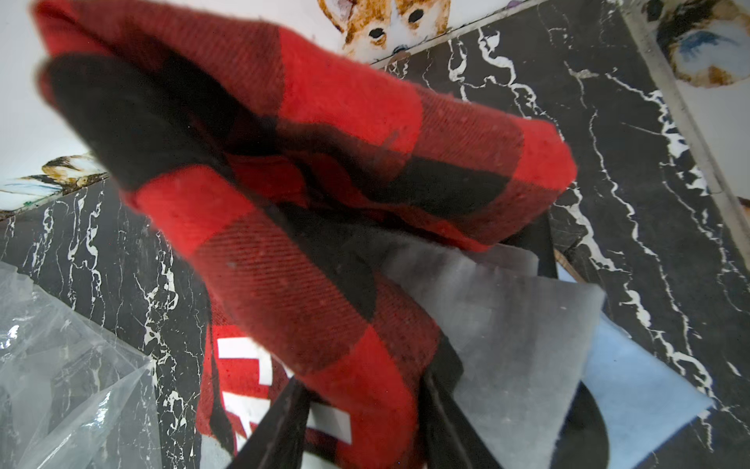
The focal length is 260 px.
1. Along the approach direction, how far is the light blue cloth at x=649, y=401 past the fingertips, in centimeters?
approximately 3.1 centimeters
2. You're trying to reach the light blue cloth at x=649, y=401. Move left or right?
right
